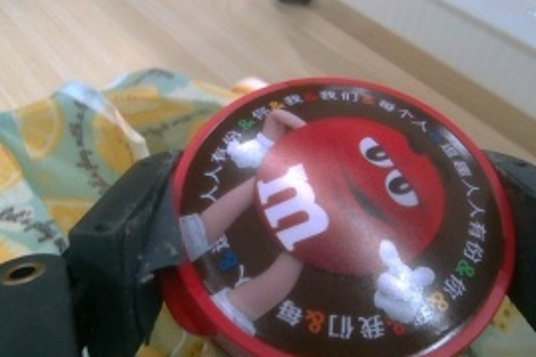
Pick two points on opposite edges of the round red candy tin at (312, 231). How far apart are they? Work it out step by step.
Physical size ≈ 6.1 cm
Opposite edges: (182, 231), (513, 231)
Size in the image = 513 - 182 = 331 px
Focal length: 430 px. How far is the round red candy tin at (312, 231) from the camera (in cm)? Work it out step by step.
Depth = focal length * physical size / size in the image = 430 * 6.1 / 331 = 7.9 cm
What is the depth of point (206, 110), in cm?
17.8
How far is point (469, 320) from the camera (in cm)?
7.0
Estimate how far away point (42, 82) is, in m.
0.278
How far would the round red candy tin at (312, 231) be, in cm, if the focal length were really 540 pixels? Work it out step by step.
Depth = focal length * physical size / size in the image = 540 * 6.1 / 331 = 10.0 cm
